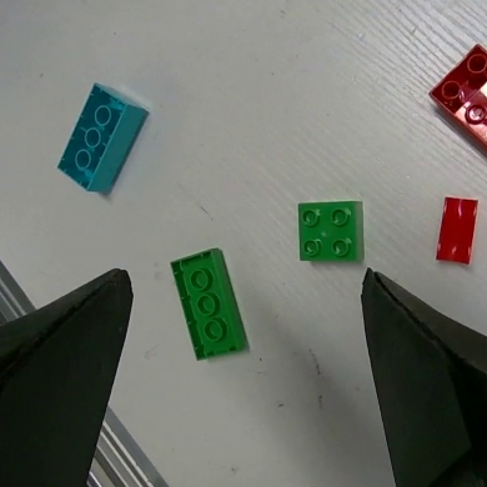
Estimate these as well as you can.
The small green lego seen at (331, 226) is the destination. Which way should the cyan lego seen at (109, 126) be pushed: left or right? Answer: right
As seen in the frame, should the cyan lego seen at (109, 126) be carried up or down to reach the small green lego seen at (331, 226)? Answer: down
